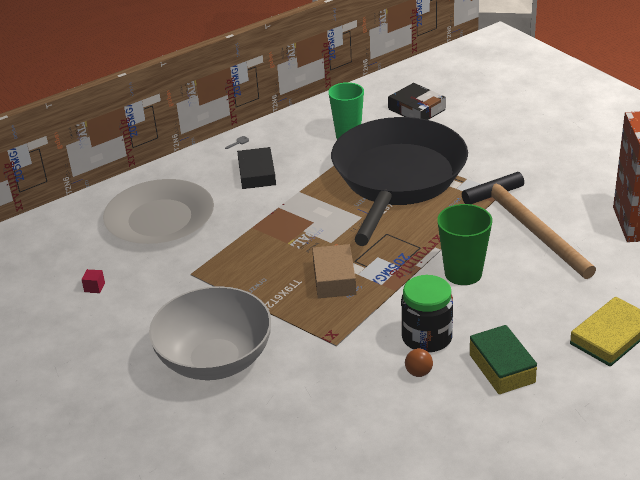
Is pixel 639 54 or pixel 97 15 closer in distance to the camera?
pixel 639 54

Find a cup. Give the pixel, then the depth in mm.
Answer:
(346, 106), 2051 mm

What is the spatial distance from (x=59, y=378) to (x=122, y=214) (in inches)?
15.47

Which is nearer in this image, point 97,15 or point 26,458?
point 26,458

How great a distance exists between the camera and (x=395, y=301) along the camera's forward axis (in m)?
1.740

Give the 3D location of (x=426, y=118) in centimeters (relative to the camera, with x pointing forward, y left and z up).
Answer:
(215.2, -20.2, 23.1)

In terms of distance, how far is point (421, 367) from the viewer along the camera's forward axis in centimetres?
158.1

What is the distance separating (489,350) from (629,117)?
466mm

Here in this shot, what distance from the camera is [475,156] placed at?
6.724 ft

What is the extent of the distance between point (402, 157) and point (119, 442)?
786 mm

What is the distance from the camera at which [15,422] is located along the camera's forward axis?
1579 millimetres

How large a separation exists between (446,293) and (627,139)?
0.424 meters

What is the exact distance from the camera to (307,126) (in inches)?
85.21

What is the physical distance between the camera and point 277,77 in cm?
228.7

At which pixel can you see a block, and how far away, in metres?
(93, 281), 1.782 metres

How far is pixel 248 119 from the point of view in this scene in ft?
7.530

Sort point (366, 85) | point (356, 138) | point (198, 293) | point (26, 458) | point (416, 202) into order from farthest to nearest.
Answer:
point (366, 85) > point (356, 138) > point (416, 202) > point (198, 293) > point (26, 458)

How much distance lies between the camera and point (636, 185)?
1.758 metres

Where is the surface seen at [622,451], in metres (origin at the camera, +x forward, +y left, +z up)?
(1.476, -0.394, -0.275)
